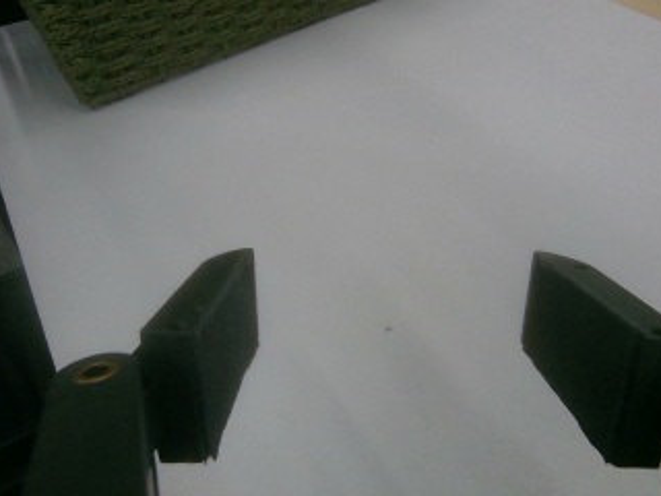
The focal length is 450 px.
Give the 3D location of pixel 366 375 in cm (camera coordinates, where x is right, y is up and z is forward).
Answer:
(1.6, -5.7, 19.9)

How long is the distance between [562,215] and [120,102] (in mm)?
316

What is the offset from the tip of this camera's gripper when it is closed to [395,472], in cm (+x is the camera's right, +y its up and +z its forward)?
(1.2, -7.9, 6.2)

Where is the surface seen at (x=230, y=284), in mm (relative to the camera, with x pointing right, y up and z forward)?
(-19, -7, 85)

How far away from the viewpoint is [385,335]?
0.688 ft

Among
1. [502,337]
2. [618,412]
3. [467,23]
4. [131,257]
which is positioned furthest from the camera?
[467,23]

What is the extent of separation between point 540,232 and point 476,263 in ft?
0.137

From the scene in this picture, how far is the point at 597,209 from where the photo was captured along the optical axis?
242 mm

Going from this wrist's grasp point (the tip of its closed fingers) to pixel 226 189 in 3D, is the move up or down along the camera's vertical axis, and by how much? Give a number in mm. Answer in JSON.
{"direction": "up", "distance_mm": 45}

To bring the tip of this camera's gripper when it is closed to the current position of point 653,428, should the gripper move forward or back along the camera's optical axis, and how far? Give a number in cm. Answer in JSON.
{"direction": "back", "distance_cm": 4.2}

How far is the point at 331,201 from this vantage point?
264 mm

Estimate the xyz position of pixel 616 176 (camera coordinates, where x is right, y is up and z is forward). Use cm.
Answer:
(16.9, 4.2, 25.6)

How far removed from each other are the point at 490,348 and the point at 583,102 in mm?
203

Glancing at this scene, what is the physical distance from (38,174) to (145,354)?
29.0cm

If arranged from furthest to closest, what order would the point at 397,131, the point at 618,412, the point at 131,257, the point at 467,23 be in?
1. the point at 467,23
2. the point at 397,131
3. the point at 131,257
4. the point at 618,412

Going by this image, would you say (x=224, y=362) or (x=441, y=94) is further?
(x=441, y=94)

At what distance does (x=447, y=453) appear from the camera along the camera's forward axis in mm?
175

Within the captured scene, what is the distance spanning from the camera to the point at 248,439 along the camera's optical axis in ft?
0.616

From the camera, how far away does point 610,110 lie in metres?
0.292

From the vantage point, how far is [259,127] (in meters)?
0.312

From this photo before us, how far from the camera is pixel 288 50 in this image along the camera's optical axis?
37.0 centimetres

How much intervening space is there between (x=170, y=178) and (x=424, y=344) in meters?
0.189

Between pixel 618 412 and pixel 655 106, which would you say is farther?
pixel 655 106

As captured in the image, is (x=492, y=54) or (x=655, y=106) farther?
(x=492, y=54)

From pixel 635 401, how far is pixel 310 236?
0.634 feet

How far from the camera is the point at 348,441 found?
18.3 cm

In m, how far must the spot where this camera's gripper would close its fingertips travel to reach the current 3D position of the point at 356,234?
0.137
